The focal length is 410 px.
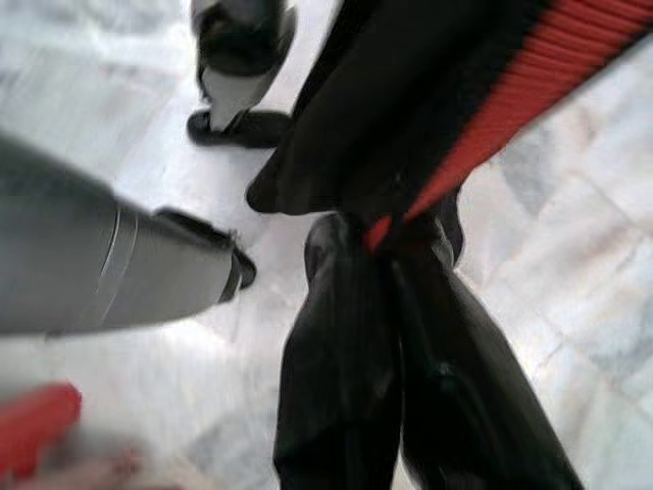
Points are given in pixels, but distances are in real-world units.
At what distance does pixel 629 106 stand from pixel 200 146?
0.835m

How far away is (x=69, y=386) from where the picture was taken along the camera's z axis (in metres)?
0.695

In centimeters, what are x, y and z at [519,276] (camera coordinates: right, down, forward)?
(36.2, 6.9, 76.0)

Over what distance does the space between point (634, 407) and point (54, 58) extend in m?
1.275

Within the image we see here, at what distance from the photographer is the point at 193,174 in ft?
2.475

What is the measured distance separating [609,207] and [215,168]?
755 mm

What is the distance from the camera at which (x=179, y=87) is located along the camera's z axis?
2.523ft

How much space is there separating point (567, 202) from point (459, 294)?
83.7 cm

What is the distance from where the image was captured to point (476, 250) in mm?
754

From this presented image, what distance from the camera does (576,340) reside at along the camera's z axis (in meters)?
0.768

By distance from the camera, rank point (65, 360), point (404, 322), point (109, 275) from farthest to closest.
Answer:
point (65, 360) > point (109, 275) > point (404, 322)

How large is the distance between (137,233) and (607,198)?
2.822 ft

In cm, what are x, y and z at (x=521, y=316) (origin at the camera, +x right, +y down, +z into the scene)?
(36.7, 14.6, 76.1)

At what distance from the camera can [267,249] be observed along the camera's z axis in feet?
2.394

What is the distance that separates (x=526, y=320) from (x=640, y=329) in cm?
23.0

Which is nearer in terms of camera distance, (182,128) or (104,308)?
(104,308)

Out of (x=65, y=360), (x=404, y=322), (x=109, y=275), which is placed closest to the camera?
(x=404, y=322)

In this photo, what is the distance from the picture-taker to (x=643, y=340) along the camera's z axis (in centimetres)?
77.9

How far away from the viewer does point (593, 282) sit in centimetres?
77.3

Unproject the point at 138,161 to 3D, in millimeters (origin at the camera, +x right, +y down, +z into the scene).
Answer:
(-343, -141, 749)

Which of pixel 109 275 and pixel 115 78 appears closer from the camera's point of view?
pixel 109 275

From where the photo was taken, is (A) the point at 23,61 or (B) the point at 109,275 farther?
(A) the point at 23,61

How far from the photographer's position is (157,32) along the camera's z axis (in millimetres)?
772
